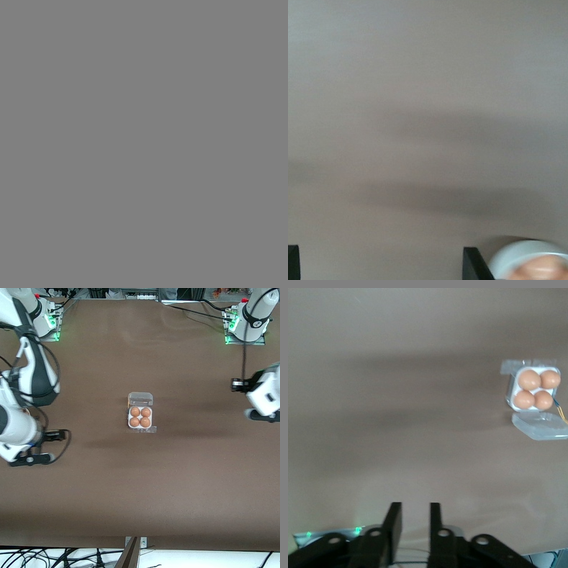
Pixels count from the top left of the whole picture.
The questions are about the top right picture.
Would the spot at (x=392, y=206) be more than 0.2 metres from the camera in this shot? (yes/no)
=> Yes
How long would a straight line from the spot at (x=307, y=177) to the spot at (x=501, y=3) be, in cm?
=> 29.5 centimetres
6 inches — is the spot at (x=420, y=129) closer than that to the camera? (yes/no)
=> No
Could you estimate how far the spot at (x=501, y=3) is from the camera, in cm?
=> 30.9 centimetres
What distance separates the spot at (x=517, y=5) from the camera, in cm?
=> 31.2 centimetres
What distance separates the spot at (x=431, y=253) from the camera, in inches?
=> 14.6 inches
